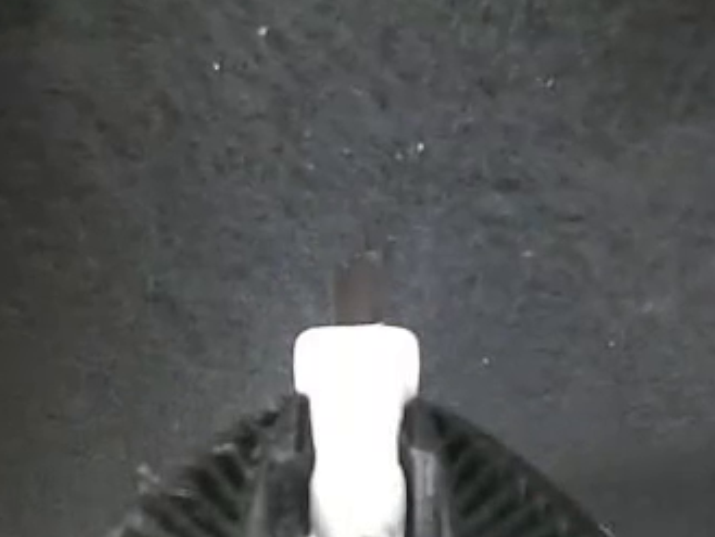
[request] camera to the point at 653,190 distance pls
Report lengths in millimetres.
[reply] 177 mm
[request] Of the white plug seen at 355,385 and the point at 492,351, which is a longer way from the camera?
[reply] The point at 492,351
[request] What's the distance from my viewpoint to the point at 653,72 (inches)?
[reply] 6.5 in
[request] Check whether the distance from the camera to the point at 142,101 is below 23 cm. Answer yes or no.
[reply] Yes
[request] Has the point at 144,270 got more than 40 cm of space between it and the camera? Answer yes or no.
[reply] No
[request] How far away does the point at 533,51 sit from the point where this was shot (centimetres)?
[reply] 16.4 cm
